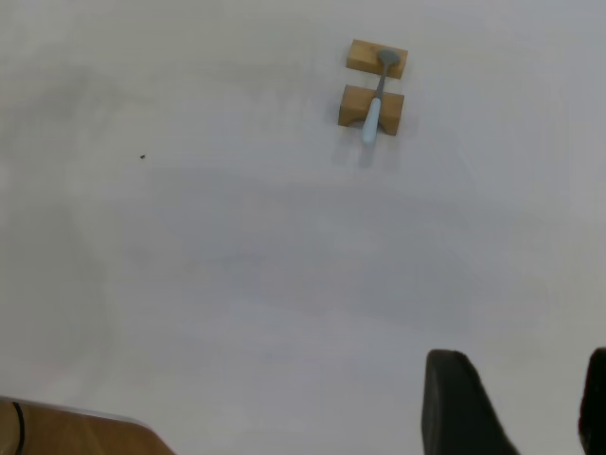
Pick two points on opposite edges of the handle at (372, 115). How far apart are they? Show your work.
Real size ~ 4.9 cm
Edges: (366, 145), (376, 98)
Size in pixels = sqrt((376 - 366)**2 + (145 - 98)**2) = 48 px
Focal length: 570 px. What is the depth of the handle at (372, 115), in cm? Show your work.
Depth = focal length * real size / size in pixels = 570 * 4.9 / 48 = 58.2 cm
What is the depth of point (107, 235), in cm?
51.9
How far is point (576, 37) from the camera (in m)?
0.659
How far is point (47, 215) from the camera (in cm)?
52.6
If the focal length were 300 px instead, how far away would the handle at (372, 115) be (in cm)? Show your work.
Depth = focal length * real size / size in pixels = 300 * 4.9 / 48 = 30.6 cm
